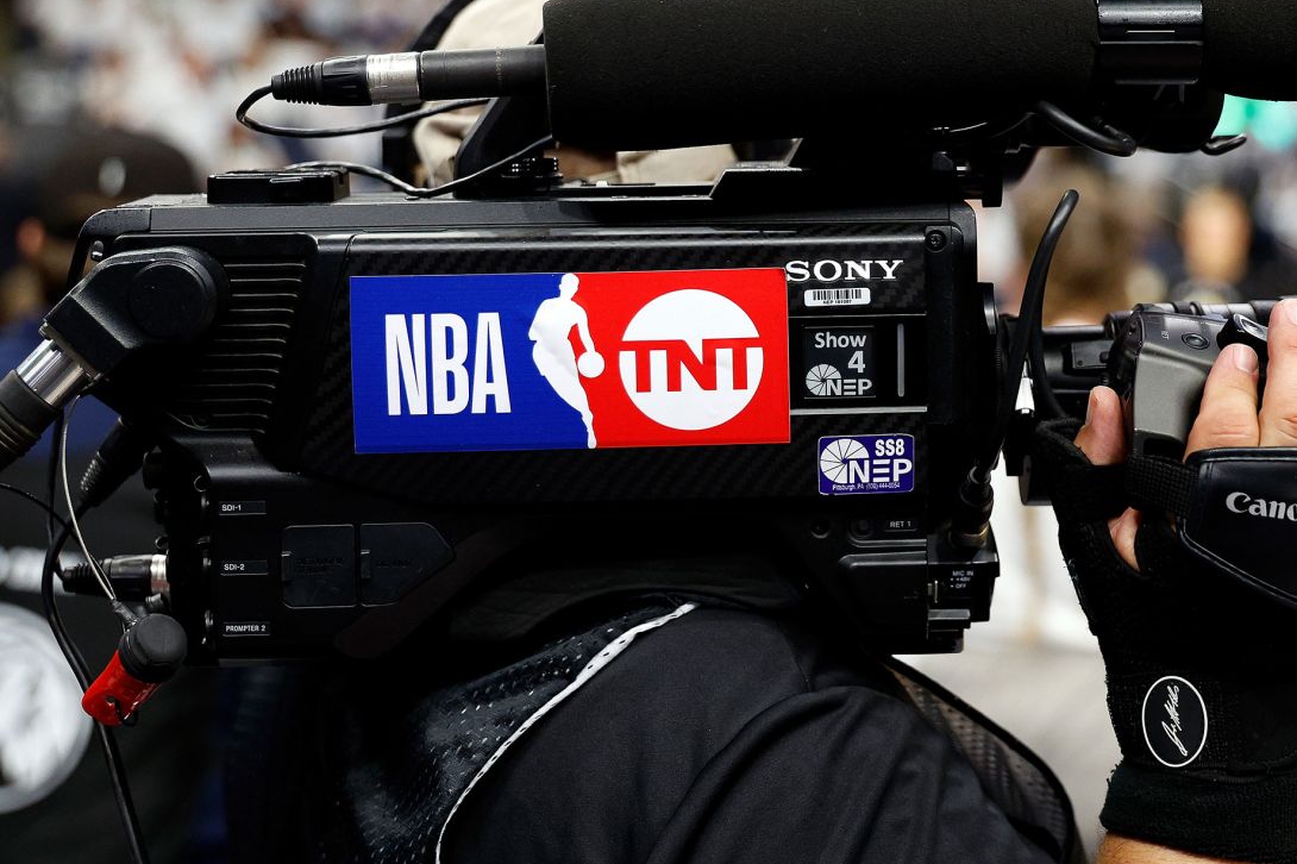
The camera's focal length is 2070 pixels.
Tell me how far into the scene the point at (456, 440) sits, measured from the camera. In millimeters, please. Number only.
701
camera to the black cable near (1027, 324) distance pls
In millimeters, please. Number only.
730
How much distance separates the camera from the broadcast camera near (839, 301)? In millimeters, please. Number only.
703
